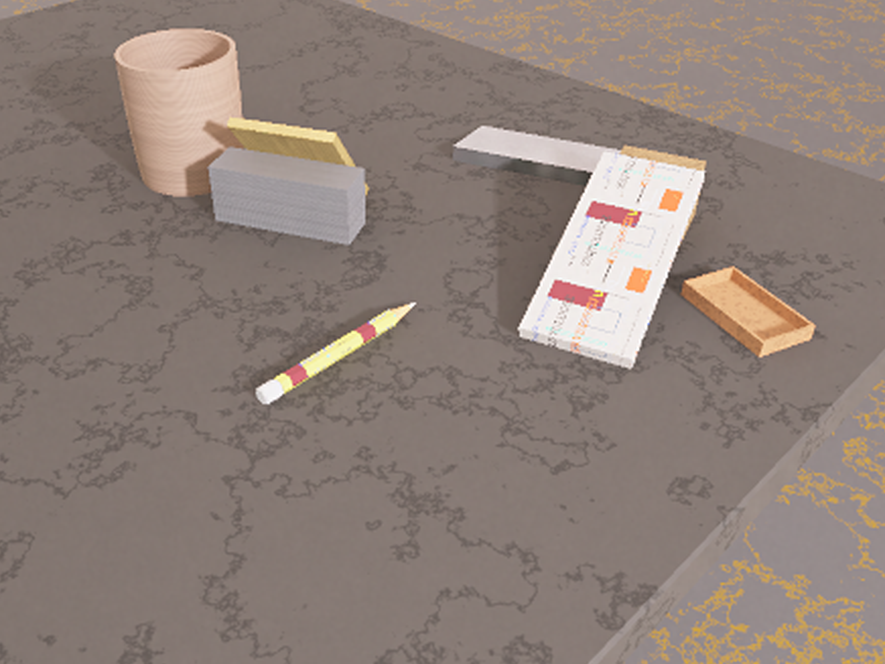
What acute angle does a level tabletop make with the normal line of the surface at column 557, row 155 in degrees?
81°
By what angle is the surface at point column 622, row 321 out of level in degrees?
17°
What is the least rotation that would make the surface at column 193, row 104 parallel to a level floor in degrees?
89°
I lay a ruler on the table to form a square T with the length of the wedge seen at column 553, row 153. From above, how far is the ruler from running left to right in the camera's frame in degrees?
70°
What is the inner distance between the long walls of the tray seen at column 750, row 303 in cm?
3 cm
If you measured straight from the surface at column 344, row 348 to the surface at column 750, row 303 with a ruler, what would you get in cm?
24 cm
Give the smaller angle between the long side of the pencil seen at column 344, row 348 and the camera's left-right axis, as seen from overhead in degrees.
48°
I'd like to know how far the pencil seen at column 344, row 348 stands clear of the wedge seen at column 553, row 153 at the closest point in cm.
19 cm
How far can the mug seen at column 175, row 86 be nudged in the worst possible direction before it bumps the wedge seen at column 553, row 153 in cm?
16 cm
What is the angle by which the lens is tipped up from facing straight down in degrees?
52°
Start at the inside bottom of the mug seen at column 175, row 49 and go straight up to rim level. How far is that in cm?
9 cm
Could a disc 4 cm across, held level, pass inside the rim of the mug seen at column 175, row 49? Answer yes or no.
Yes
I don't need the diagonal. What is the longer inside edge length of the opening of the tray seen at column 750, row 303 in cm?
6 cm
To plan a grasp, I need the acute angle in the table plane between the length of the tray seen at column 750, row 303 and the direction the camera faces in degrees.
29°
